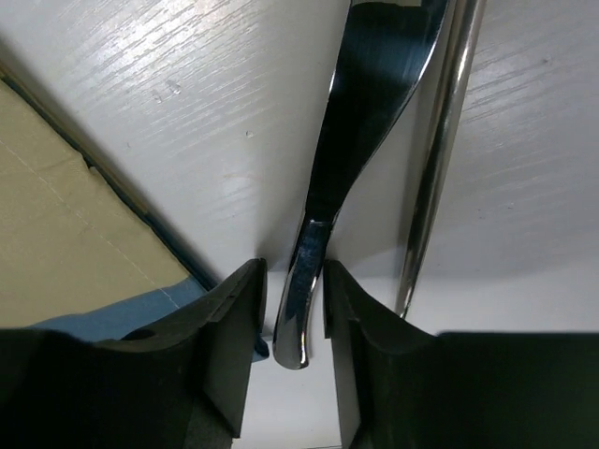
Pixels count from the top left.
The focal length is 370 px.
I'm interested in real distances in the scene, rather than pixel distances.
Compute the norm of the vector from the spot at <68, 209> to the spot at <377, 261>.
Answer:
11.7 centimetres.
Please give distance of the spot at <198, 54> from the spot at <142, 230>.
Answer:
7.1 centimetres.
the depth at the spot at <377, 261>?
Answer:
14.2 centimetres.
quick check: the spot at <207, 187> or the spot at <408, 296> closer to cam?
Answer:
The spot at <207, 187>.
Let me know the depth of the spot at <198, 54>.
Answer:
9.8 centimetres.
Estimate the camera's range to the spot at <68, 209>.
Answer:
13.4 centimetres.
